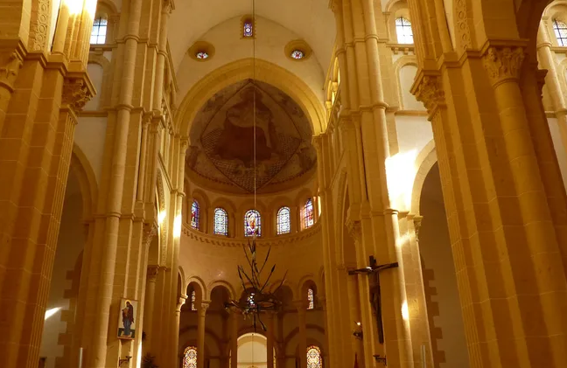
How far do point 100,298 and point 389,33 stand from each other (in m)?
12.1

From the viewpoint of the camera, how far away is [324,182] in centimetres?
2245

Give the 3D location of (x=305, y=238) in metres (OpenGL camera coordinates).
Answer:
(1.24, -3.04, -29.39)

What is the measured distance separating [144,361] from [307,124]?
647 inches

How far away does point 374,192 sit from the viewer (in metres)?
14.6

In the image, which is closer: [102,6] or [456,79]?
[456,79]

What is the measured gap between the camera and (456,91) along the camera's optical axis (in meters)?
7.93

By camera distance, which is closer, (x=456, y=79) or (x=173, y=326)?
(x=456, y=79)

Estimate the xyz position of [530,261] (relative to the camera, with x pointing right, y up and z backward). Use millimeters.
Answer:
(3068, -970, -6666)

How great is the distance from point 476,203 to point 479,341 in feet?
5.91

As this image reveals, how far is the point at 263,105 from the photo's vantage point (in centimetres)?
3067

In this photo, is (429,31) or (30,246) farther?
(429,31)

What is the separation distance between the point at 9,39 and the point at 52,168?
1.88 metres

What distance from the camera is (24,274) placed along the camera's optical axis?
258 inches

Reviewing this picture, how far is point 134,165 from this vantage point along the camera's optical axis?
1478 centimetres

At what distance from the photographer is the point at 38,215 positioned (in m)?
6.95

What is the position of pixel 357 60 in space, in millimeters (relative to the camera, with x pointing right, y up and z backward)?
(2262, 3790, -16300)

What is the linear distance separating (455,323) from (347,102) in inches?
334

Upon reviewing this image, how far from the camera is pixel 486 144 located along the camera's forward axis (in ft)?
23.9

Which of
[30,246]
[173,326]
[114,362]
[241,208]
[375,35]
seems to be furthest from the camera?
[241,208]

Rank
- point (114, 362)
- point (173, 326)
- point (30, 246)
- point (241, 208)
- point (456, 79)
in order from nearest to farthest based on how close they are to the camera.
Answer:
point (30, 246) < point (456, 79) < point (114, 362) < point (173, 326) < point (241, 208)

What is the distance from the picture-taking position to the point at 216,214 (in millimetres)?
31220

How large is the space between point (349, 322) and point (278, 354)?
12.7m
